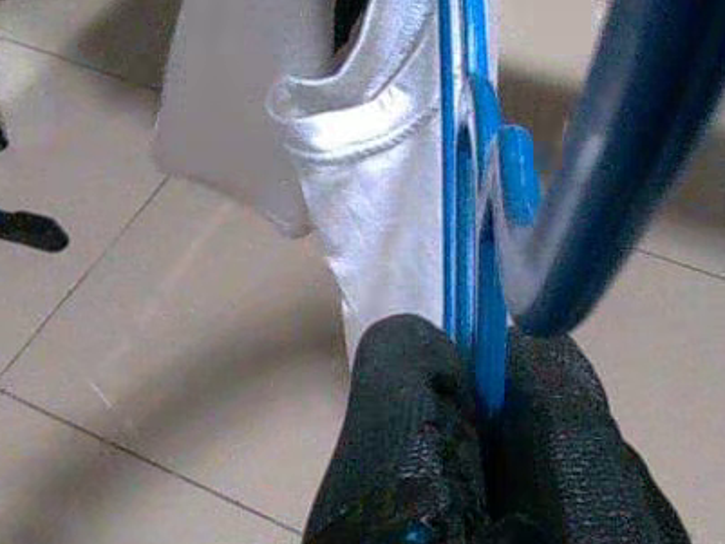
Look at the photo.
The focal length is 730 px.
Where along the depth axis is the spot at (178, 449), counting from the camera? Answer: Approx. 90.5 centimetres.
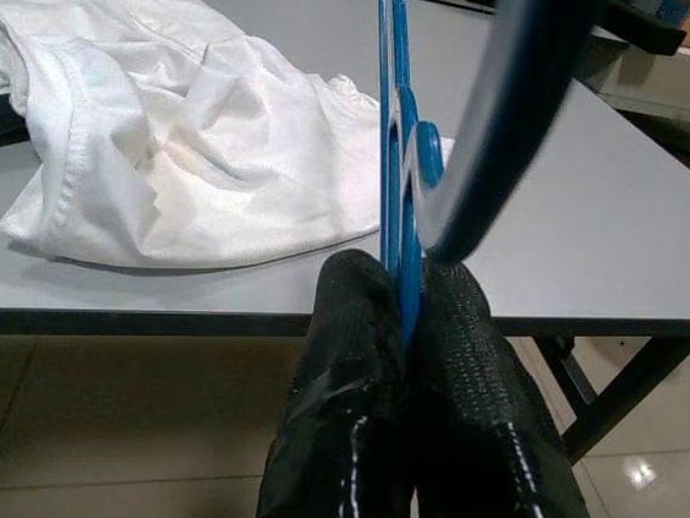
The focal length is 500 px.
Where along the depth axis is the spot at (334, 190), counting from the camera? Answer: Approx. 29.5 centimetres.
